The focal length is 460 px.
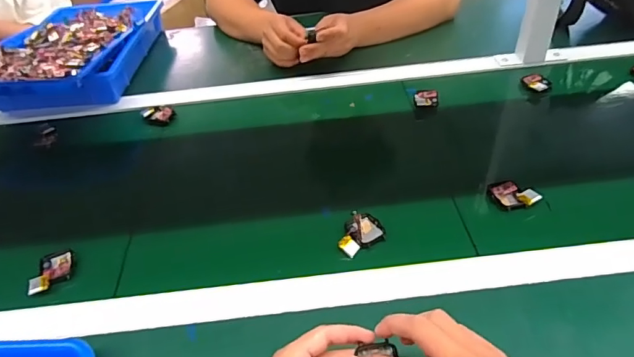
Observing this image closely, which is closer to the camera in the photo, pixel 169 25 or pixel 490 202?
pixel 490 202

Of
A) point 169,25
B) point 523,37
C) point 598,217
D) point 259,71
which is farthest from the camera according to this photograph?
point 169,25

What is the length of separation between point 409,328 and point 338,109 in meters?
0.537

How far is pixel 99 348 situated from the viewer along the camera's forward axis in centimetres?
44.0

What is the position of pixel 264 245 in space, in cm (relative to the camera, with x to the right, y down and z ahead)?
(-6.9, 8.7, 59.9)

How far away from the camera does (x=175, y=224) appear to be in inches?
30.45

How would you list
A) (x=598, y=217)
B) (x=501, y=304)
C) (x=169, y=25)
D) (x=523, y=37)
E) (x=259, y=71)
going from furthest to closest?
(x=169, y=25) > (x=259, y=71) > (x=523, y=37) > (x=598, y=217) > (x=501, y=304)

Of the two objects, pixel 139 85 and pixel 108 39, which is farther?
pixel 139 85

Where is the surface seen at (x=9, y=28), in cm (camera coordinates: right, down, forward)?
(-69.3, -33.9, 103.8)

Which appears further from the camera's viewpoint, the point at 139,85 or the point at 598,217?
the point at 139,85

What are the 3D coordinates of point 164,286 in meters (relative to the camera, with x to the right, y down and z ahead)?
(-0.180, 0.128, 0.543)

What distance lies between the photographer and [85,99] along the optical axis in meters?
0.766

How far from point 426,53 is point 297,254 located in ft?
1.577

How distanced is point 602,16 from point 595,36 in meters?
0.047

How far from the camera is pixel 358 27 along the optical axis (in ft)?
2.797

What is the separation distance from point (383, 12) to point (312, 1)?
0.697ft

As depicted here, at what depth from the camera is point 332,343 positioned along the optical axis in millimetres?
389

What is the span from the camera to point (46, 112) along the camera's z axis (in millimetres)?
797

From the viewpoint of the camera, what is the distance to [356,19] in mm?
847

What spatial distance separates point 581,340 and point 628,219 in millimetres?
274

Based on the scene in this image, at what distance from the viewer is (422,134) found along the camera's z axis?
110.4cm

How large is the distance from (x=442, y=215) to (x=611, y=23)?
0.669m

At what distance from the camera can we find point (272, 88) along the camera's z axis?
83.8cm
